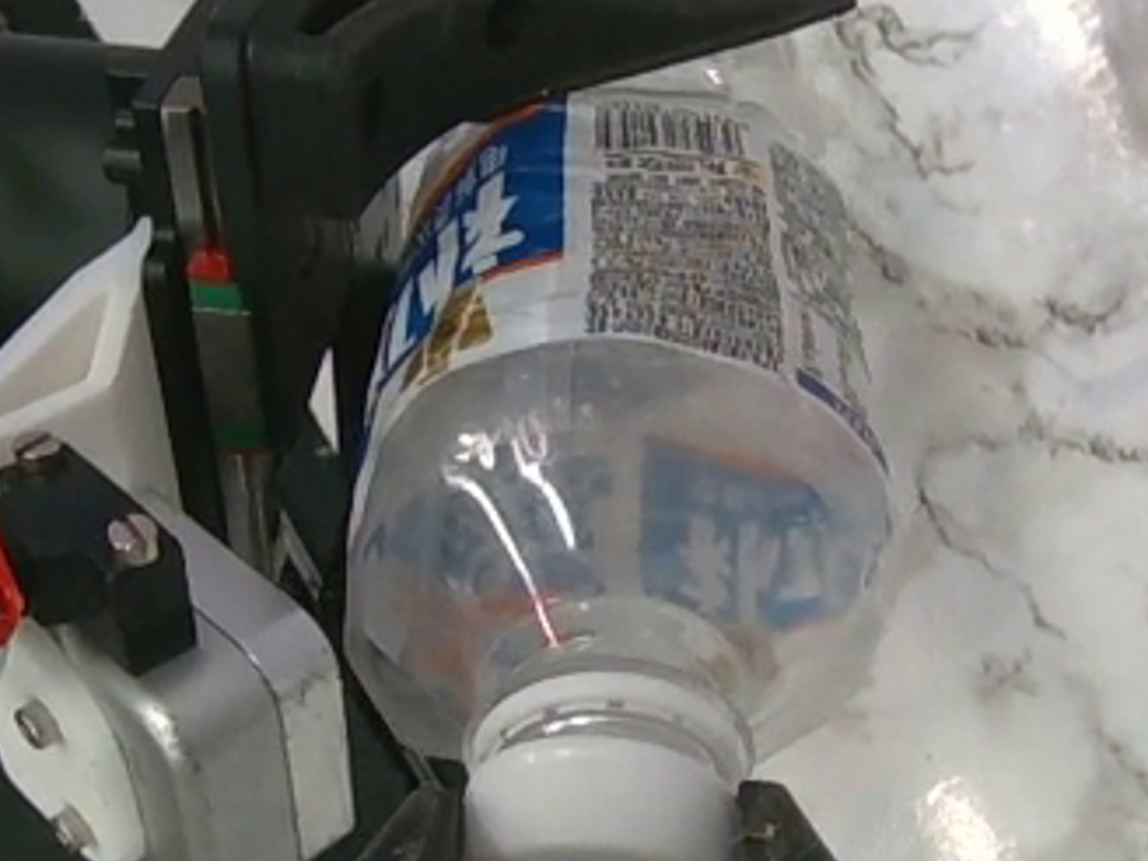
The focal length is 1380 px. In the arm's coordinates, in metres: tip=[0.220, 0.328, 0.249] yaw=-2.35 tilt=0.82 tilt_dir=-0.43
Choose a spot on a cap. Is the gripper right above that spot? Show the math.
Cap: pixel (603, 813)
Where the gripper would land: (607, 811)
Gap right in the picture ≈ 0.005 m
Gap up in the picture ≈ 0.004 m
Picture right, in the arm's axes = (cos(yaw), sin(yaw)) = (cos(-2.35), sin(-2.35)) = (-0.703, -0.711)
Picture up, in the arm's axes = (-sin(yaw), cos(yaw)) = (0.711, -0.703)
Move = gap right × picture right + gap up × picture up = 0.005 × (-0.703, -0.711) + 0.004 × (0.711, -0.703) = (-0.001, -0.006) m
Target = tip + move = (0.220, 0.328) + (-0.001, -0.006) = (0.219, 0.322) m
Distance to move = √((-0.001)² + (-0.006)²) = 0.006 m
Lined up (within 0.02 m)? 0.006 < 0.02, so yes
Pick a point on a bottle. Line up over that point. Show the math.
Bottle: pixel (621, 509)
Where the gripper would land: (607, 811)
Gap right in the picture ≈ -0.003 m
Gap up in the picture ≈ 0.032 m
Picture right, in the arm's axes = (cos(yaw), sin(yaw)) = (cos(-2.35), sin(-2.35)) = (-0.703, -0.711)
Picture up, in the arm's axes = (-sin(yaw), cos(yaw)) = (0.711, -0.703)
Move = gap right × picture right + gap up × picture up = -0.003 × (-0.703, -0.711) + 0.032 × (0.711, -0.703) = (0.025, -0.020) m
Target = tip + move = (0.220, 0.328) + (0.025, -0.020) = (0.245, 0.308) m
Distance to move = √(0.025² + (-0.020)²) = 0.032 m
Lined up before the move (within 0.02 m)? 0.032 ≥ 0.02, so no
